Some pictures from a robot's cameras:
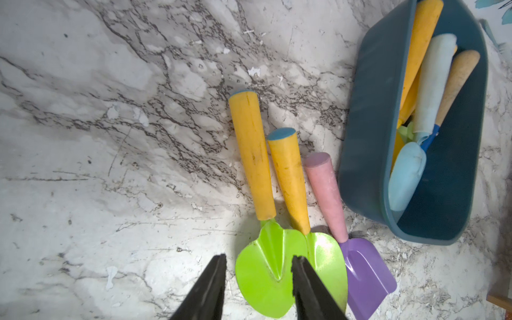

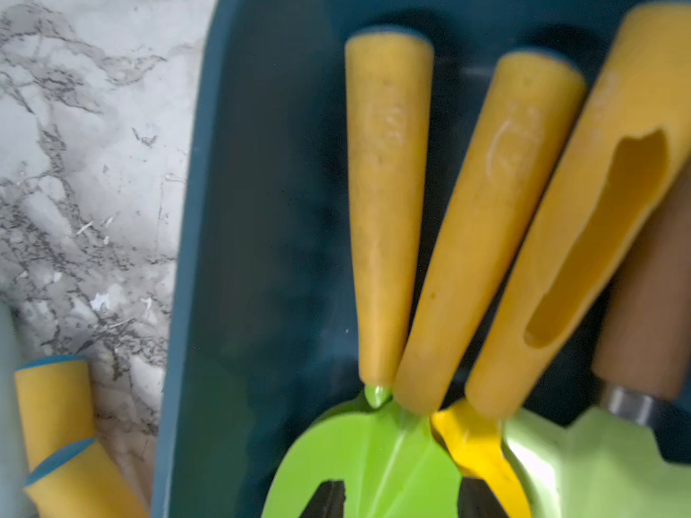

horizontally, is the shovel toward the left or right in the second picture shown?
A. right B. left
A. right

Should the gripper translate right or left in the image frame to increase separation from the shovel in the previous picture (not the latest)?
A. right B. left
B. left

